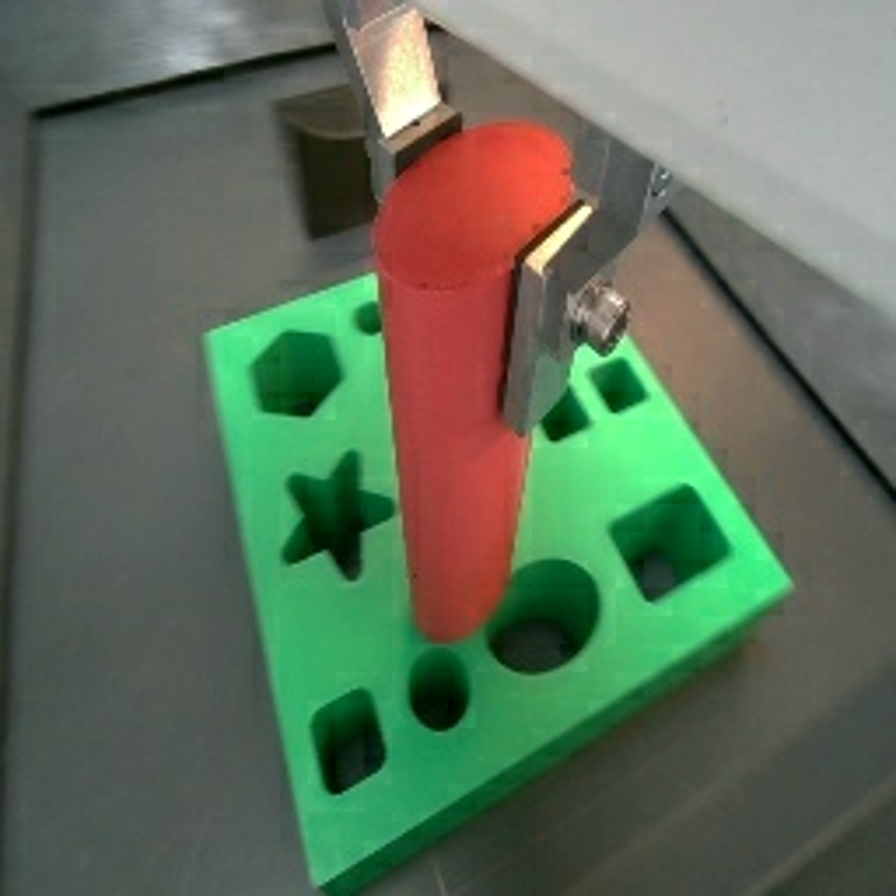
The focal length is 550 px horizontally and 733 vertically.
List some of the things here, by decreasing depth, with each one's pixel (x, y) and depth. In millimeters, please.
1. dark gray block: [323, 131]; 480 mm
2. green shape sorter block: [638, 565]; 306 mm

